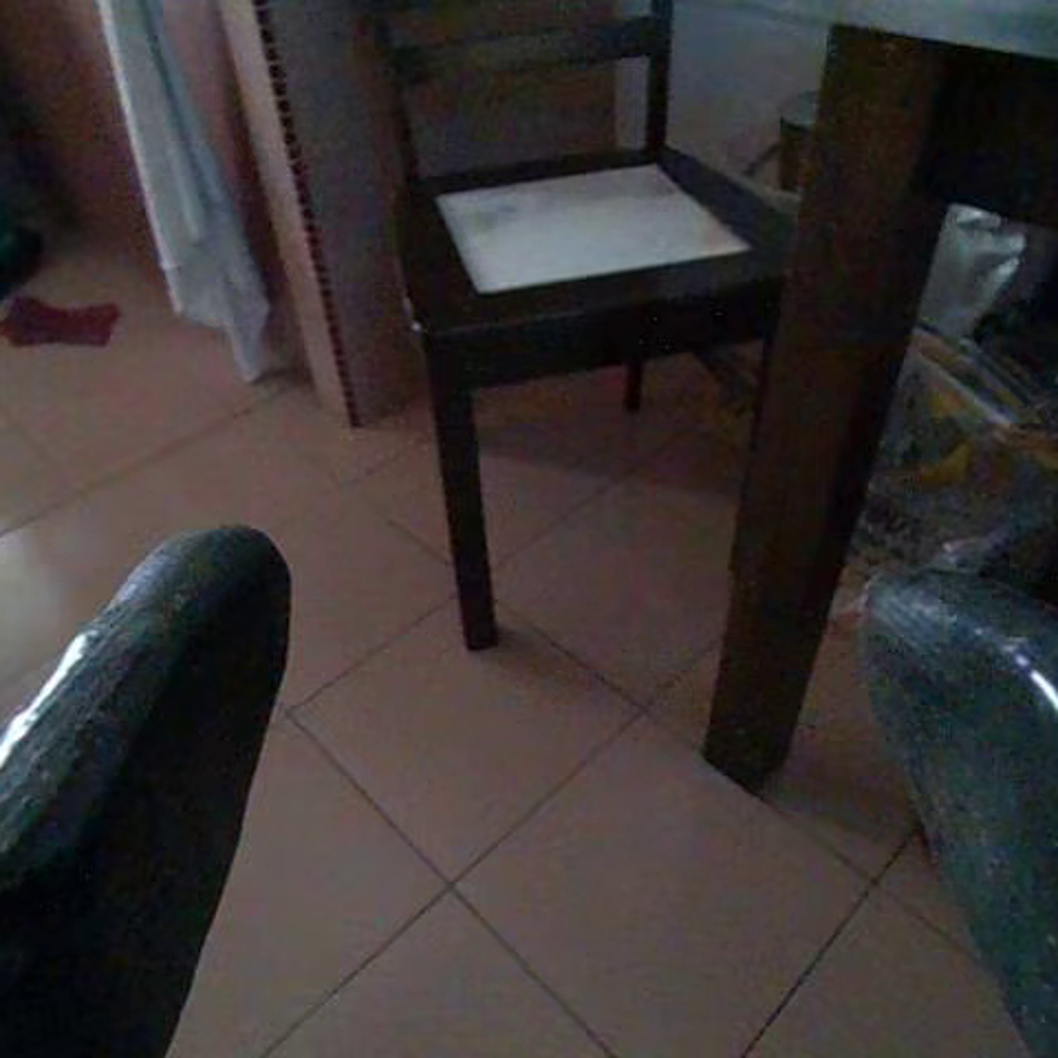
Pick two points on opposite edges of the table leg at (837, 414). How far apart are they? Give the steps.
Actual size ≈ 7.5 cm
Endpoints: (765, 401), (881, 423)
Apparent size = √((881 - 765)² + (423 - 401)²) = 118 px
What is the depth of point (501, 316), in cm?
78.2
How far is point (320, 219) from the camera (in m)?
1.134
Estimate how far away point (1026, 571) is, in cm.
87.2
